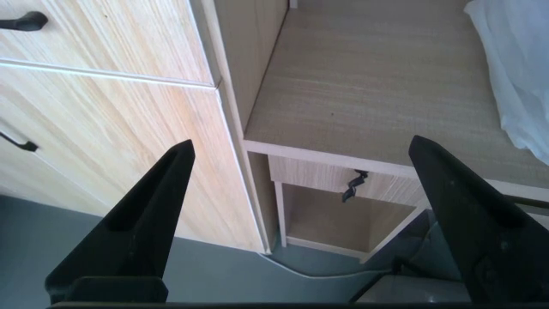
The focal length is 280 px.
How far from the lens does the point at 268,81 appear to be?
0.456 meters

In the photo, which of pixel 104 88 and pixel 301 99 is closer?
pixel 104 88

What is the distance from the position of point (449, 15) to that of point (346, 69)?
270 millimetres

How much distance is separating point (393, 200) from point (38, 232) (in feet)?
4.413

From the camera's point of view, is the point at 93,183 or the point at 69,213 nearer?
the point at 93,183

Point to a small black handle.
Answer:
(353, 182)

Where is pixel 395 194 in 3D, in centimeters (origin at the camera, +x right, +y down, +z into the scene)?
(20.7, 5.8, 47.2)

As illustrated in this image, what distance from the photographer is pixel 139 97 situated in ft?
1.102

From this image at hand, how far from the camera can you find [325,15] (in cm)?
54.9

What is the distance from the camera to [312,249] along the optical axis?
1.026m

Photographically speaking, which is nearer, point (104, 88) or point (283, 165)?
point (104, 88)

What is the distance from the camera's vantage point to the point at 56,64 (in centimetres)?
31.4

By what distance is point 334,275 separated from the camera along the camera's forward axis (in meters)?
0.977

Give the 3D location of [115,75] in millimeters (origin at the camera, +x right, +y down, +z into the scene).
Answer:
(-179, -96, 311)

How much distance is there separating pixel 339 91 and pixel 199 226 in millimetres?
557

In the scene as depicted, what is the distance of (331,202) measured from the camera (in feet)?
3.228

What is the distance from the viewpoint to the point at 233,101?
13.38 inches

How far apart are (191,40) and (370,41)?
1.221ft
